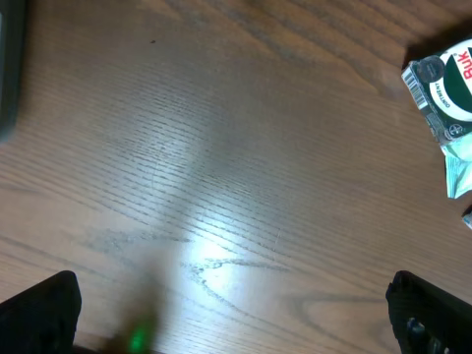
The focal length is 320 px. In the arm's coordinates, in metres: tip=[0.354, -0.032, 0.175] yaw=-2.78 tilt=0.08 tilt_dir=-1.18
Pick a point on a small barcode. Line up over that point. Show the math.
Small barcode: at (408, 75)
Where the gripper would land: (230, 138)
Gap right in the image ≈ 0.129 m
Gap up in the image ≈ 0.053 m
Image right, in the arm's axes = (cos(yaw), sin(yaw)) = (cos(-2.78), sin(-2.78)) = (-0.935, -0.354)
Image up, in the arm's axes = (-sin(yaw), cos(yaw)) = (0.354, -0.935)
Move = gap right × image right + gap up × image up = 0.129 × (-0.935, -0.354) + 0.053 × (0.354, -0.935) = (-0.102, -0.095) m
New position = tip + move = (0.354, -0.032) + (-0.102, -0.095) = (0.252, -0.127) m
Distance to move = √((-0.102)² + (-0.095)²) = 0.139 m
Lined up to begin with (within 0.02 m)? 0.139 ≥ 0.02, so no
